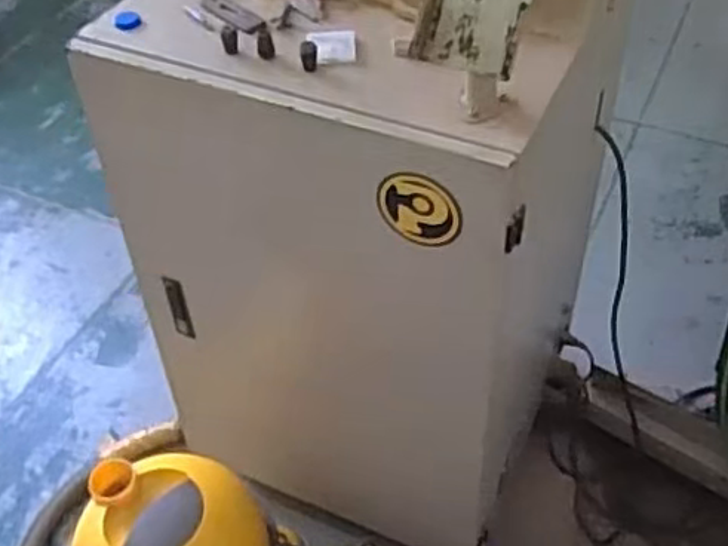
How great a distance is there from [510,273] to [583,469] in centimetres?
80.8

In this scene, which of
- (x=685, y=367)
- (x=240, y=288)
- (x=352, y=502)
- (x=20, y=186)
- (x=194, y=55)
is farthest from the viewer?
(x=20, y=186)

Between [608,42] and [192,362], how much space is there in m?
0.767

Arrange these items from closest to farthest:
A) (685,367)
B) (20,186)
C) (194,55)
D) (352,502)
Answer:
(194,55), (352,502), (685,367), (20,186)

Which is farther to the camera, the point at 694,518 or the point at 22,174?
the point at 22,174

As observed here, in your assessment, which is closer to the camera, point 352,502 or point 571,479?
point 352,502

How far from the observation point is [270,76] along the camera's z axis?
97.1 centimetres

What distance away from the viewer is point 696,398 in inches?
69.18

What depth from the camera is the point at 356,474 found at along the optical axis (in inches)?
57.86

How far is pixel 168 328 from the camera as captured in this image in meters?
1.339

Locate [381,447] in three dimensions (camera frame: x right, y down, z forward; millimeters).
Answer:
(29, 276, 1442)

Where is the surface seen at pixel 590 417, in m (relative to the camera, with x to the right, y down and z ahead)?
(0.424, 0.267, 1.672)

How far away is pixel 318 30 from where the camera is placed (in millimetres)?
1002

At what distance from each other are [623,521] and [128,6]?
3.872ft

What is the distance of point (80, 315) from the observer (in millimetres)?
1973

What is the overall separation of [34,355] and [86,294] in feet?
0.582

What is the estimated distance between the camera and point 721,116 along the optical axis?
2.356 meters

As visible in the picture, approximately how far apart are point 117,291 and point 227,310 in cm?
78.4

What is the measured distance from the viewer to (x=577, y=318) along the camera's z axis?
5.432 ft

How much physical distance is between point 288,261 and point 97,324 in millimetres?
846

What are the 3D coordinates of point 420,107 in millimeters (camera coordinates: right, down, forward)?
(59, -173, 914)

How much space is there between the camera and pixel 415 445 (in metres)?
1.426

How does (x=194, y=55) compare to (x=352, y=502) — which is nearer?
(x=194, y=55)
